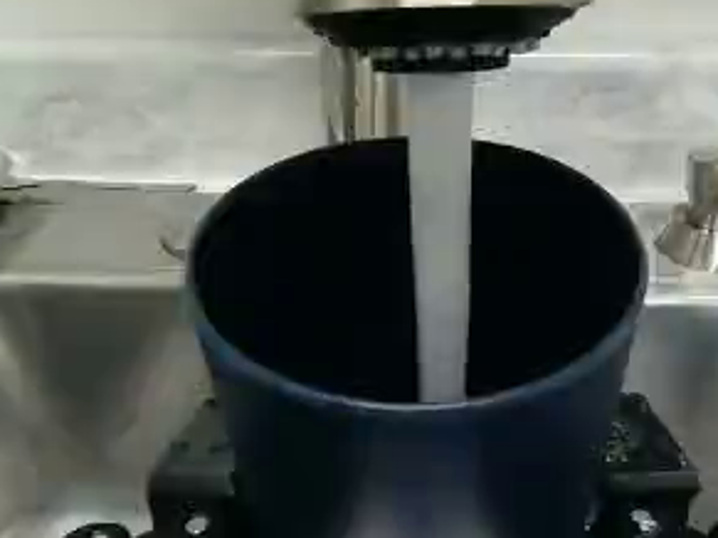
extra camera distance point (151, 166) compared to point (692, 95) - 0.083 meters.
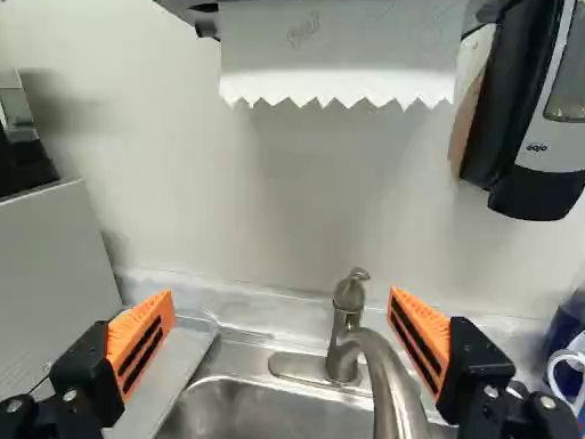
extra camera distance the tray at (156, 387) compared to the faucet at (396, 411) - 0.210 meters.
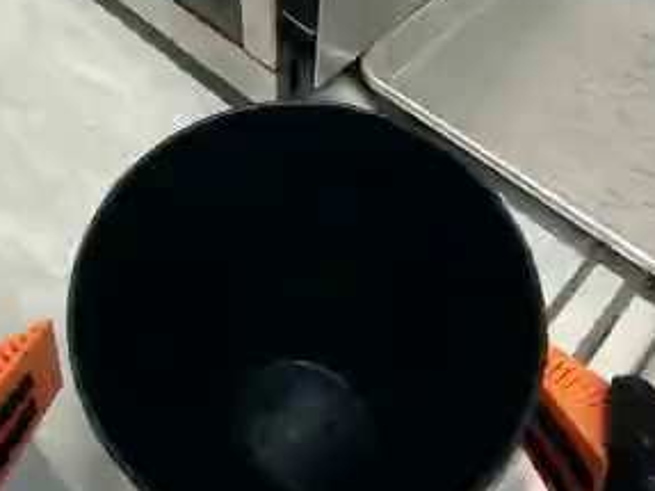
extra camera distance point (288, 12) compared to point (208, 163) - 0.097 meters.
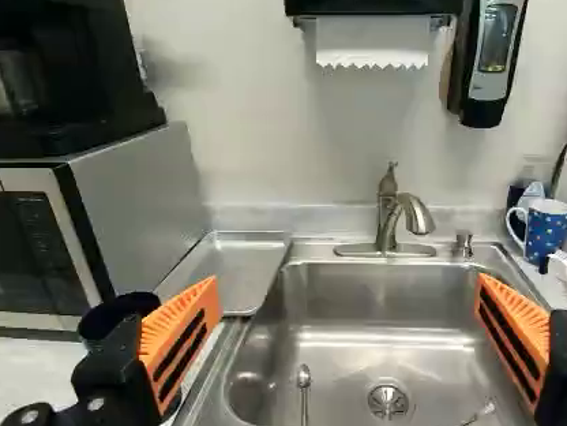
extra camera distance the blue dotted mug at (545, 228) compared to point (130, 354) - 0.524 meters.
